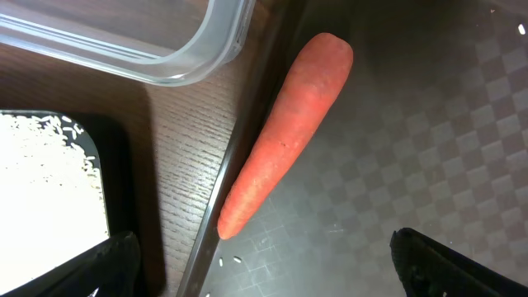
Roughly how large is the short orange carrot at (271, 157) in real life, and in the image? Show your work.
Actual size: about 13.6 cm
Edges: (226, 239), (338, 38)
Size in pixels = sqrt((338 - 226)^2 + (239 - 38)^2) = 230 px
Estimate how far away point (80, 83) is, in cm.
17.3
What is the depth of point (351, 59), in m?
0.138
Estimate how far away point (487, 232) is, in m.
0.182
